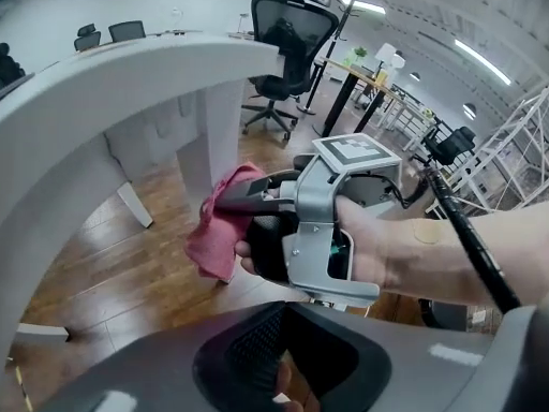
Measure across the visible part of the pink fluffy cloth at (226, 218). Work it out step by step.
Physical size ≈ 5.5 cm
Endpoints: (199, 210), (248, 226)
Size in pixels = sqrt((248 - 199)^2 + (226 - 210)^2) = 52 px
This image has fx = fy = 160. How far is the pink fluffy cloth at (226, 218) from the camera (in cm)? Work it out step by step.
Distance from the camera = focal length * physical size / size in pixels = 160 * 5.5 / 52 = 16.9 cm
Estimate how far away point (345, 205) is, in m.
0.126
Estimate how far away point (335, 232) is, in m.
0.117
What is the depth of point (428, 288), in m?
0.102
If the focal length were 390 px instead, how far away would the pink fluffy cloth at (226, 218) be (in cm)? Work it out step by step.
Distance from the camera = focal length * physical size / size in pixels = 390 * 5.5 / 52 = 41.2 cm
